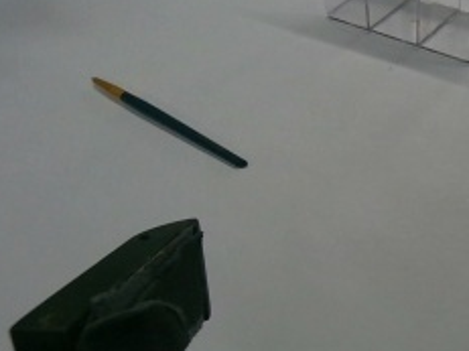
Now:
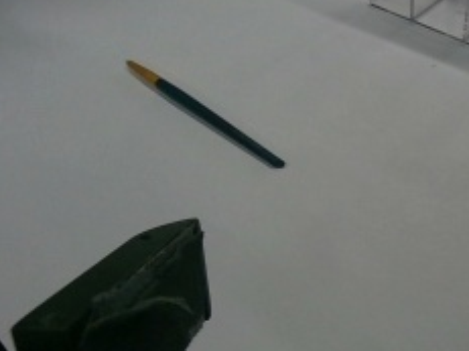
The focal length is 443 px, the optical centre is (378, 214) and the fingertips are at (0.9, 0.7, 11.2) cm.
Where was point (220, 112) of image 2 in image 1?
[185, 119]
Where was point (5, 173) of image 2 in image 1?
out of view
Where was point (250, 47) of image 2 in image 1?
[214, 60]
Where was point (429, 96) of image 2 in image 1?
[386, 96]
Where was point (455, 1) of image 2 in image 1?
[409, 10]
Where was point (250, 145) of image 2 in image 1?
[214, 148]
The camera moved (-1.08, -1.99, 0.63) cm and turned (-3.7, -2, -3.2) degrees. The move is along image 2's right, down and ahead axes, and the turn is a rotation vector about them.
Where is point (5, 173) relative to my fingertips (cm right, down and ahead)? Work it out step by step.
Match in image 1: out of view, so can't triangulate
Depth ≈ 24.2 cm
Right of the camera ≈ -20.6 cm
Down from the camera ≈ -2.3 cm
From the fingertips = (right, down, depth) − fingertips = (-20.6, -2.3, 24.2) − (0.9, 0.7, 11.2) = (-21.5, -3.0, 13.0) cm
Would the fingertips close on that exact spot? no
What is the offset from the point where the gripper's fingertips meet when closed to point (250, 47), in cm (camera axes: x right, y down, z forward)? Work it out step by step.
Match in image 1: (214, 60)
Lens distortion: small
Without the rotation = (214, 60) rotated by (3.7, 2, 3.2) degrees = (237, 21)
Disparity in y = 21 − 47 = -26 px
Pixels from centre = 21 − 214 = -193 px
Depth = (focal length × move down − pixels from centre × move ahead) ÷ disparity = (443 × (-1.99) − (-193) × 0.63) ÷ (-26) = (-881.57 − (-121.59)) ÷ (-26) = -759.98 ÷ (-26) = 29.2 cm
Right of the camera = (x − centre x) × depth ÷ focal length = (250 − 378) × 29.2 ÷ 443 = -8.4 cm
Down from the camera = (y − centre y) × depth ÷ focal length = (47 − 214) × 29.2 ÷ 443 = -11.0 cm
From the fingertips = (right, down, depth) − fingertips = (-8.4, -11.0, 29.2) − (0.9, 0.7, 11.2) = (-9.3, -11.7, 18.0) cm
Would the fingertips close on that exact spot? no
